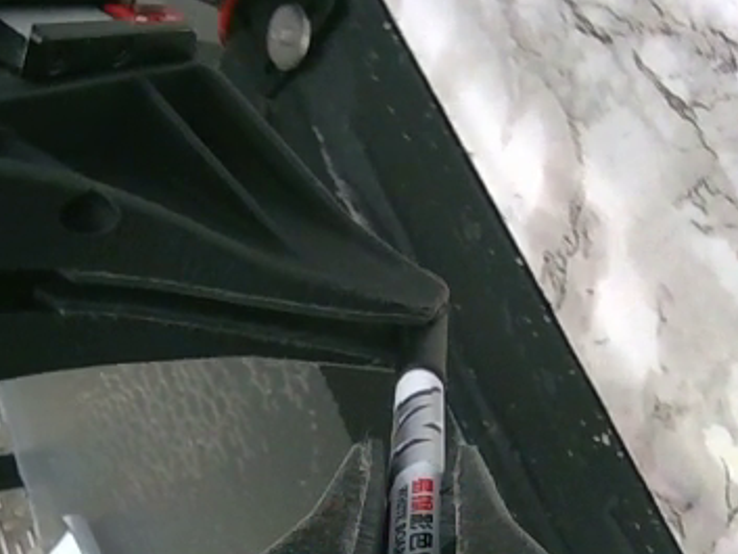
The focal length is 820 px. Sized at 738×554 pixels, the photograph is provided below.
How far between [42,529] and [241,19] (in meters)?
0.437

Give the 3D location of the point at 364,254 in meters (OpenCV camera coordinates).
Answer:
(-0.001, -0.005, 0.186)

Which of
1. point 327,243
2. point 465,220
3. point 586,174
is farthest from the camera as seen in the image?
point 465,220

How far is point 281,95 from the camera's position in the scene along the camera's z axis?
41.5 centimetres

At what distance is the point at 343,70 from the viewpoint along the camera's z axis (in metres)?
0.383

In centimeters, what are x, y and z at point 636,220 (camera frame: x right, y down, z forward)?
(9.0, -1.9, 27.2)

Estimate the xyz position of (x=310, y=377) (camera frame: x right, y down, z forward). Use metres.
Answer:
(-0.028, 0.049, 0.399)

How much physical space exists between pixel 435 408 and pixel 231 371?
0.305 meters

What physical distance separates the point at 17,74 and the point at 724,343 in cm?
20.5

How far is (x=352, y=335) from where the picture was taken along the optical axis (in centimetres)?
18.2

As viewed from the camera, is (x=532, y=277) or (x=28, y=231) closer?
(x=28, y=231)

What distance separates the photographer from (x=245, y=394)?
43.9 centimetres

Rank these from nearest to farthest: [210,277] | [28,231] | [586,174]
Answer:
[28,231] → [210,277] → [586,174]

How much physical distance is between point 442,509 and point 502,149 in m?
0.225

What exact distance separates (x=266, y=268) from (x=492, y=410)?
177mm

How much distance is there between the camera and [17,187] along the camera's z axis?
135mm

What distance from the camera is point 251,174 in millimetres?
191

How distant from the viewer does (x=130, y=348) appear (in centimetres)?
16.5

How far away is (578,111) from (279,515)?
25.4 cm

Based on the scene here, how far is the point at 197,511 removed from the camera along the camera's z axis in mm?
479

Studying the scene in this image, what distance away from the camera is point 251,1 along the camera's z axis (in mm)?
422

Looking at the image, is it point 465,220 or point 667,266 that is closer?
point 667,266

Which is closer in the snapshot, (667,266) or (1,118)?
(1,118)
